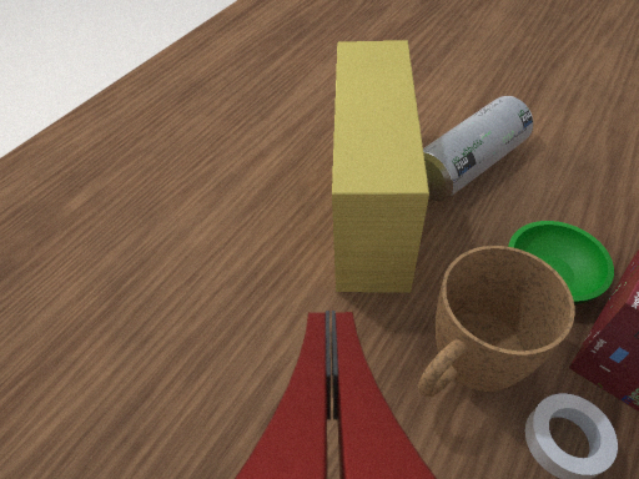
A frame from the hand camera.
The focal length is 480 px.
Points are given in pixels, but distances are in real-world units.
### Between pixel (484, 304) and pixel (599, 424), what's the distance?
11.0 cm

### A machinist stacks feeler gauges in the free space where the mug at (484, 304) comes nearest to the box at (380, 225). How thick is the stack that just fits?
3.1 cm

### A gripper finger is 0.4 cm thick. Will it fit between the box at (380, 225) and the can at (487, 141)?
yes

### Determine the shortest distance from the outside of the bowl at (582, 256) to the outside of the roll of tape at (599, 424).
7.4 cm

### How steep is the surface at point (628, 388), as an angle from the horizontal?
90°

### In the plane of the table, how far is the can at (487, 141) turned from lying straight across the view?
41°

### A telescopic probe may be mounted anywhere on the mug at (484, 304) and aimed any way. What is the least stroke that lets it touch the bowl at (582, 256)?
2.3 cm

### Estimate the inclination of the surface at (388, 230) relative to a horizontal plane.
90°

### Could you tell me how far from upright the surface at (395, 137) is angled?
90°

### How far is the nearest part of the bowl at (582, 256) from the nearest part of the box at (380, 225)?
8.0 cm

